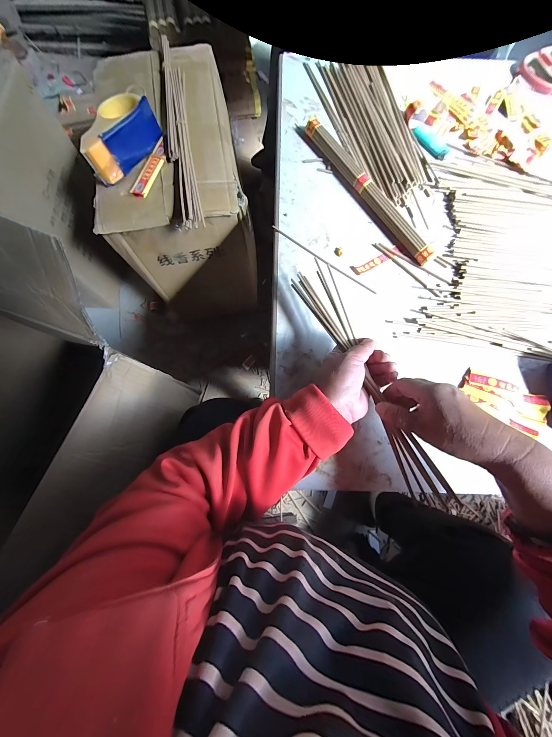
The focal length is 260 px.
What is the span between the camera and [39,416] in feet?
2.136

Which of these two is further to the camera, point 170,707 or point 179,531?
point 179,531

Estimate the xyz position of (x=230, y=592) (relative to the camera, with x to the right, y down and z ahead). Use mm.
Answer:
(-29, 143, 164)

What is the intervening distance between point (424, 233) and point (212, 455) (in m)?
0.461

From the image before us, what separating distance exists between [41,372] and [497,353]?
0.938 m

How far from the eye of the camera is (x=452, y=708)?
159 mm

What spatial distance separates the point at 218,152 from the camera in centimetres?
49.5

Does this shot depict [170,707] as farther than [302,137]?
No

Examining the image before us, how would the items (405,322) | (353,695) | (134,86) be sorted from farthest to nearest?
(134,86), (405,322), (353,695)

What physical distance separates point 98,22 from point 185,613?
1834mm

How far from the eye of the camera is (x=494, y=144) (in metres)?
0.455

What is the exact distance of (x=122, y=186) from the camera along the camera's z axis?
473mm

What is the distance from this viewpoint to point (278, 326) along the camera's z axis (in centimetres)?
38.5

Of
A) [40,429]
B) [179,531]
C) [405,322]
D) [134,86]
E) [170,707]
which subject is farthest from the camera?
[40,429]

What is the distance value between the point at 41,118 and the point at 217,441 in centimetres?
80.6

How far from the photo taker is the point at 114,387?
1.277ft

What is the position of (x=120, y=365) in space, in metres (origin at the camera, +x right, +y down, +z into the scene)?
(-0.240, -0.005, 0.396)

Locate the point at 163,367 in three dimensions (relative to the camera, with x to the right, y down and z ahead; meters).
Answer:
(-0.339, -0.002, 0.776)

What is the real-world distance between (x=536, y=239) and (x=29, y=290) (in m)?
0.744

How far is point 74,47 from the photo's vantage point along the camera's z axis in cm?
104.0

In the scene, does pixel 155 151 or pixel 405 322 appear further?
pixel 155 151

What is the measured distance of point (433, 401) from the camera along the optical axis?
0.821ft

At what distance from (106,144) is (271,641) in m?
0.659
